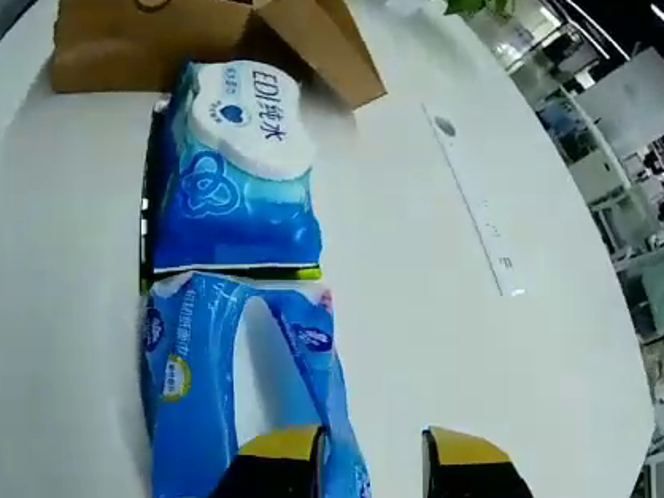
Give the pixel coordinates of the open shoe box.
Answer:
(191, 7)

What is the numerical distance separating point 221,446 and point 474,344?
23.9 cm

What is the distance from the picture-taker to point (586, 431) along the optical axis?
302 mm

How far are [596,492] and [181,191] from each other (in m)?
0.572

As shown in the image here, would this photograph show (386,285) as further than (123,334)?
Yes

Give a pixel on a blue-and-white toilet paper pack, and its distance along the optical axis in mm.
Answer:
(231, 175), 158 mm

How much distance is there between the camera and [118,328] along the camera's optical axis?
15.6 centimetres

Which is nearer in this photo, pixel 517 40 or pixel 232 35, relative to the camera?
pixel 232 35

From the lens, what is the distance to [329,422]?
0.126 metres

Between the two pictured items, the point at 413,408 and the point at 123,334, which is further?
the point at 413,408

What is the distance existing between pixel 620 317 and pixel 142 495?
0.855 m

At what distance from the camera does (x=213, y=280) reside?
0.137 m

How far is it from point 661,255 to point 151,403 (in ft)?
7.255

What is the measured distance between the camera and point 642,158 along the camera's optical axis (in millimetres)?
3315

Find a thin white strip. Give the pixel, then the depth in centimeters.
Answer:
[472,206], 37.5 centimeters

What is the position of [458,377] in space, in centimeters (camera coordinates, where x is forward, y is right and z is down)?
(24.7, 10.2, 10.6)

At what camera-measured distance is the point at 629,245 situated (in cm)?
201.5

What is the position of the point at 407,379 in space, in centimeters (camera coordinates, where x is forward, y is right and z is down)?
(22.6, 5.3, 9.4)

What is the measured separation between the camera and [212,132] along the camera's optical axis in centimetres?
15.3

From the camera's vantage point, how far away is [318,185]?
0.271 meters

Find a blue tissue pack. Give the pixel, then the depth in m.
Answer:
(239, 381), 0.122 m
